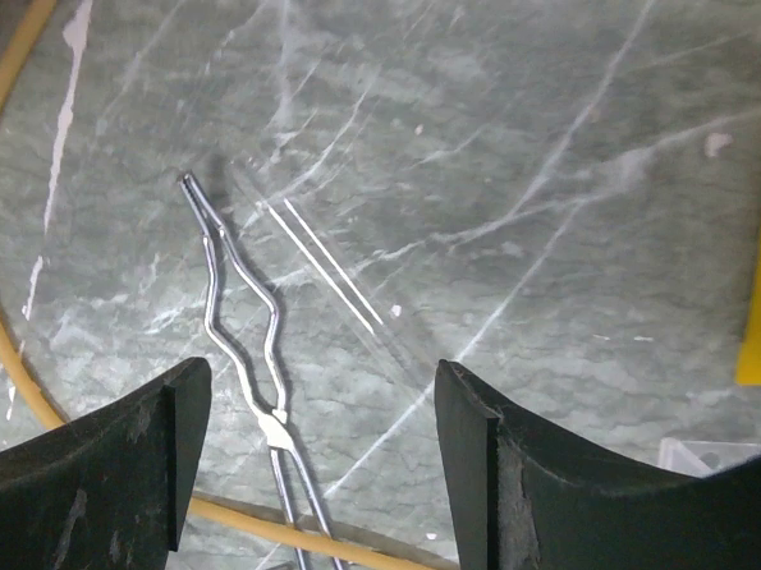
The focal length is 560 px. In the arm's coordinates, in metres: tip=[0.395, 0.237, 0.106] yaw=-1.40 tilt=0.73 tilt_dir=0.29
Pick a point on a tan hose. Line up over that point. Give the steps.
Tan hose: pixel (206, 510)
Going straight down, the gripper lands at: (354, 316)
Gap right in the picture ≈ -0.070 m
Gap up in the picture ≈ -0.092 m
Picture right, in the arm's axes = (cos(yaw), sin(yaw)) = (cos(-1.40), sin(-1.40)) = (0.170, -0.985)
Picture up, in the arm's axes = (-sin(yaw), cos(yaw)) = (0.985, 0.170)
Move = gap right · picture right + gap up · picture up = -0.070 · (0.170, -0.985) + (-0.092) · (0.985, 0.170) = (-0.103, 0.053) m
New position = tip + move = (0.395, 0.237) + (-0.103, 0.053) = (0.292, 0.290) m
Distance to move = √((-0.103)² + 0.053²) = 0.116 m
Lined up already (within 0.02 m)? 0.116 ≥ 0.02, so no
